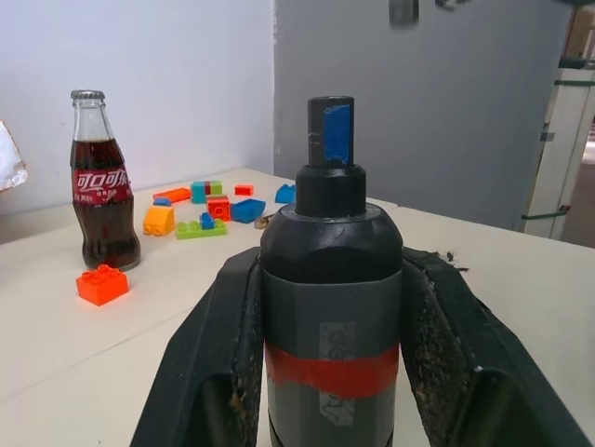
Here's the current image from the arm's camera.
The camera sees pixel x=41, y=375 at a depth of 254 millimeters.
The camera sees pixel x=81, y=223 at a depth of 385 millimeters.
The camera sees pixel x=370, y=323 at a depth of 79 millimeters.
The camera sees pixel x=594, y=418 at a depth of 224 millimeters.
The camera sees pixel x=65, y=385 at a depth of 246 millimeters.
